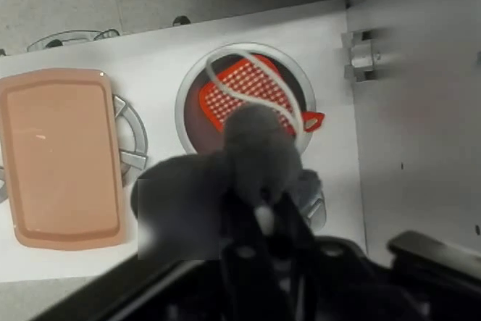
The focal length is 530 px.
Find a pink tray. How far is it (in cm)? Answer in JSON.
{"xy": [61, 161], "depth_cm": 65.9}
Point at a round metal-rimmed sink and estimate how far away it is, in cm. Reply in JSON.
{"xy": [184, 106], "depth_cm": 64.0}
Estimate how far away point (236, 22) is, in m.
0.608
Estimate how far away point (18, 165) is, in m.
0.672
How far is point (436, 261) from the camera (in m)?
0.120
